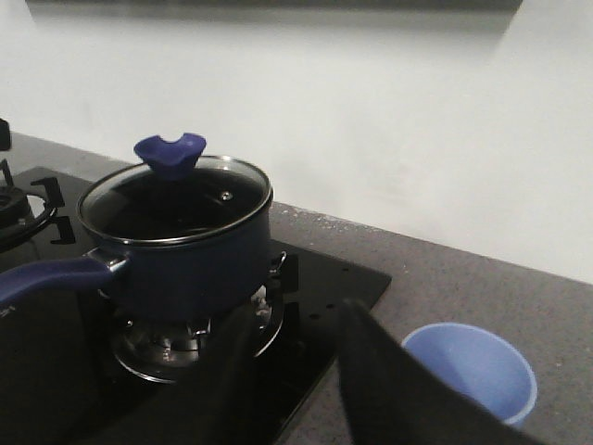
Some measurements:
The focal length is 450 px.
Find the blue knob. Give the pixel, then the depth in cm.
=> x=169, y=154, 39.4 centimeters
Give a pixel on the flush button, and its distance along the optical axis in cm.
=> no flush button in view
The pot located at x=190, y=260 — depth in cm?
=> 35.2
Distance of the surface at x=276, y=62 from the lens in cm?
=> 59.8
